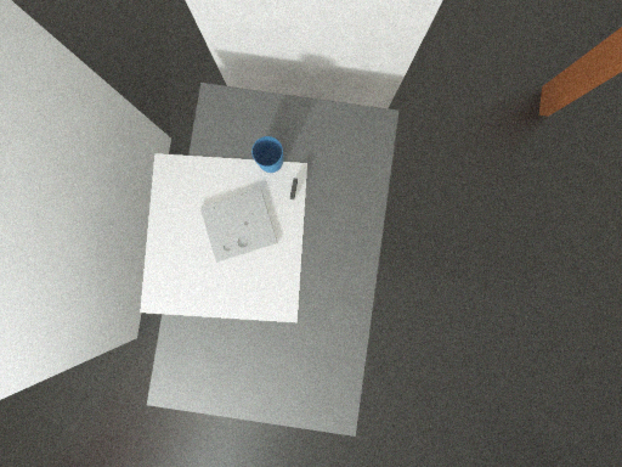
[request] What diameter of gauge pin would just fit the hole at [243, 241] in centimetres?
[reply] 3 cm.
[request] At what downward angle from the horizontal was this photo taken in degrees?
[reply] 86°.
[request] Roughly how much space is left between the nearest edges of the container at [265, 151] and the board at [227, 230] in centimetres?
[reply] 5 cm.
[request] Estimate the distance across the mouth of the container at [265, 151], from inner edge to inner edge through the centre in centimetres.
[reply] 7 cm.
